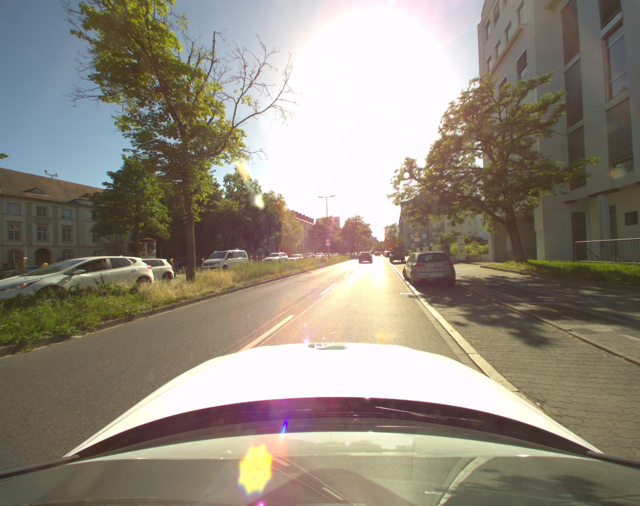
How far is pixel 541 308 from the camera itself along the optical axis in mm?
5418

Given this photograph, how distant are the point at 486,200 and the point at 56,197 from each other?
2639 inches

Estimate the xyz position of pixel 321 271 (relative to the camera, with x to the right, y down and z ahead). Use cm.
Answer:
(-25, 156, 1916)

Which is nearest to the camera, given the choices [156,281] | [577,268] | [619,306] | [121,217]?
[619,306]

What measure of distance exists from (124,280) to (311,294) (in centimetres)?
670

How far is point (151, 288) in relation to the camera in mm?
7086

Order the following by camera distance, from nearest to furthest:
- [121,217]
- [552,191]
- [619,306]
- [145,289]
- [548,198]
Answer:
[619,306] < [145,289] < [552,191] < [548,198] < [121,217]

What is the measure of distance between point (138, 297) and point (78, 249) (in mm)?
57642

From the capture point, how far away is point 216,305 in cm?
727

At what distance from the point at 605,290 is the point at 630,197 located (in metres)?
9.51

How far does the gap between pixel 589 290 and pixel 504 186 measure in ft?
29.4

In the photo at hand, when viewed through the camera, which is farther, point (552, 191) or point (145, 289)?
point (552, 191)

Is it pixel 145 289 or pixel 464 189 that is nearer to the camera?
pixel 145 289

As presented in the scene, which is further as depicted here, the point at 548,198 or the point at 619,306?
the point at 548,198

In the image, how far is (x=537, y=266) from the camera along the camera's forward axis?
11939 mm

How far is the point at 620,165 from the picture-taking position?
11459mm

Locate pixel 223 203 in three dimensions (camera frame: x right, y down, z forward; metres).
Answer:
(-15.93, -7.40, 37.73)

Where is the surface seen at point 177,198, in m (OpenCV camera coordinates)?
(-5.66, -2.03, 9.21)

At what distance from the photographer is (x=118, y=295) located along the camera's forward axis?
20.6ft

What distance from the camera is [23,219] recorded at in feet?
130

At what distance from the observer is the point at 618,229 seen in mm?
12567

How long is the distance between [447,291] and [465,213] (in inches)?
373

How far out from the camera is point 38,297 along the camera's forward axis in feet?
17.0
